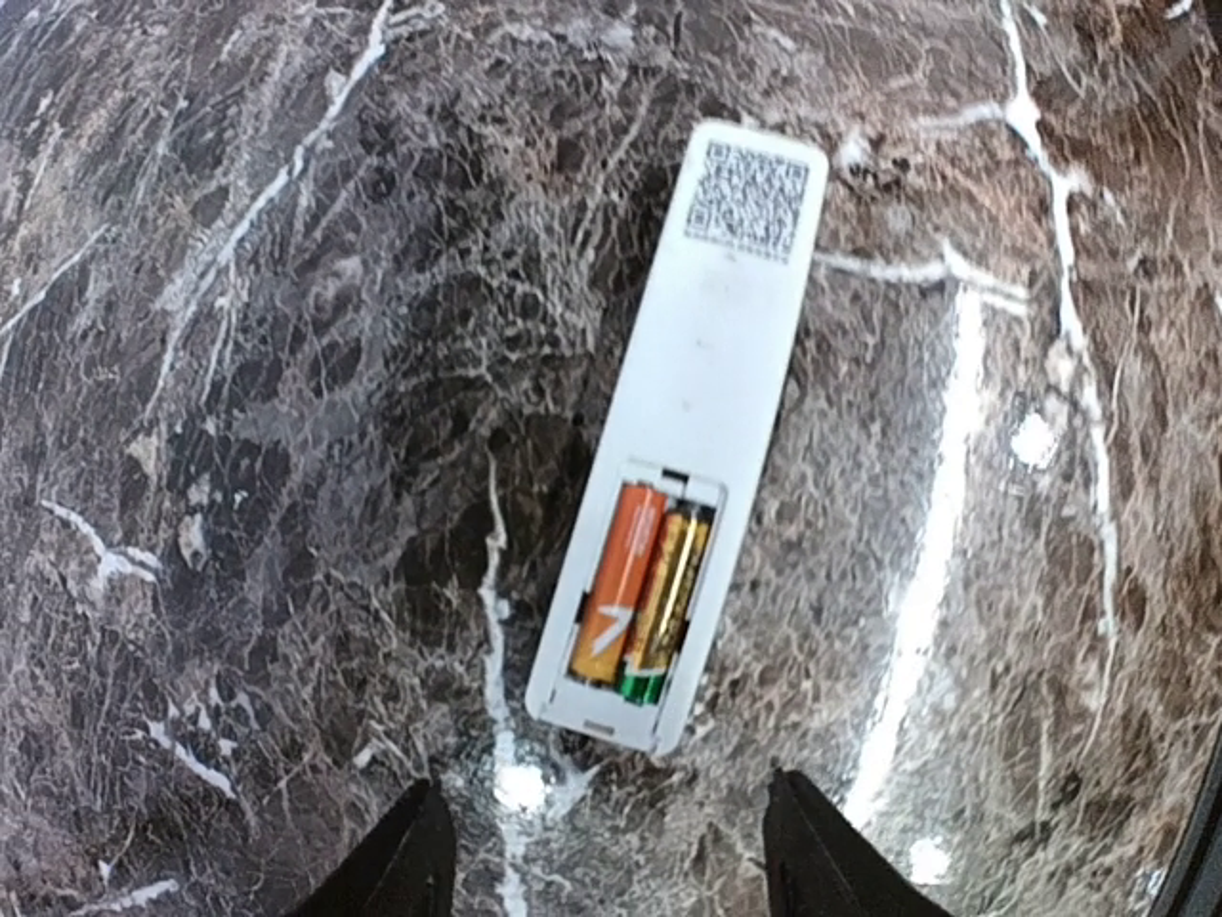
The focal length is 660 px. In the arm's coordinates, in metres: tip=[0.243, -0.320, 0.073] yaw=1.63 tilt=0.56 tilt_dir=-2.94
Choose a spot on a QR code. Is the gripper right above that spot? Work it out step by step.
QR code: at (749, 191)
Where the gripper would land: (627, 735)
Error right in the image ≈ 0.032 m
Error up in the image ≈ 0.122 m
Image right, in the arm's axes = (cos(yaw), sin(yaw)) = (cos(1.63), sin(1.63)) = (-0.059, 0.998)
Image up, in the arm's axes = (-sin(yaw), cos(yaw)) = (-0.998, -0.059)
Move = error right · image right + error up · image up = 0.032 · (-0.059, 0.998) + 0.122 · (-0.998, -0.059) = (-0.124, 0.025) m
New position = tip + move = (0.243, -0.320) + (-0.124, 0.025) = (0.119, -0.295) m
Length of the move = √((-0.124)² + 0.025²) = 0.126 m
Lined up (within 0.02 m)? 0.126 ≥ 0.02, so no
